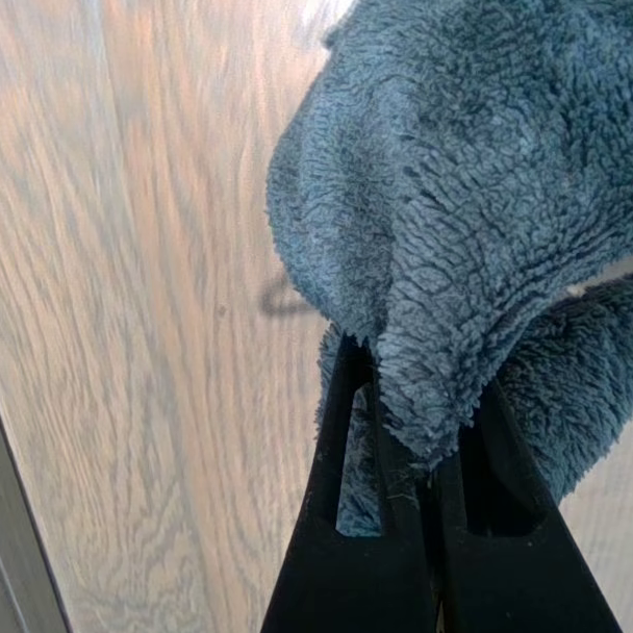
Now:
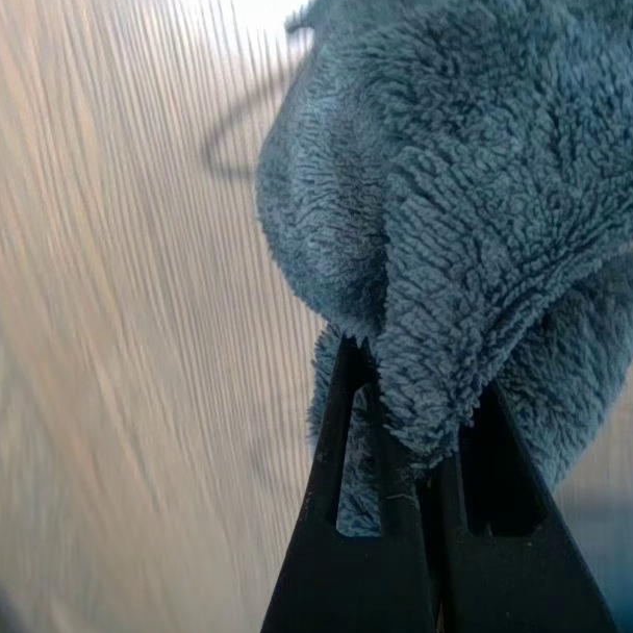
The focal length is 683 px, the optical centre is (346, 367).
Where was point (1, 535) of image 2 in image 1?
out of view
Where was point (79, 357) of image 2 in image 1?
[267, 518]
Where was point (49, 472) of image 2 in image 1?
[197, 620]
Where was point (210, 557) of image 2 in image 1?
out of view
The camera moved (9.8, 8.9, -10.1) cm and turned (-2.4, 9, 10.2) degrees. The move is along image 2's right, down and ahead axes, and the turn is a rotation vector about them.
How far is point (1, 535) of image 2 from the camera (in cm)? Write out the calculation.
Same point in image 1: out of view, so can't triangulate
Depth ≈ 59.7 cm
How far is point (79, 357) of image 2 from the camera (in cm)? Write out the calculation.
Same point in image 1: (267, 518)
Lens distortion: small
With the camera's turn undone = (267, 518) rotated by (2.4, -9, -10.2) degrees = (184, 514)
Disparity in y = 514 - 357 = 157 px
Pixels from centre = 514 - 367 = 147 px
Depth = (focal length × move down - pixels from centre × move ahead) / disparity = (683 × 8.9 - 147 × (-10.1)) / 157 = (6078.7 - (-1484.7)) / 157 = 7563.4 / 157 = 48.2 cm
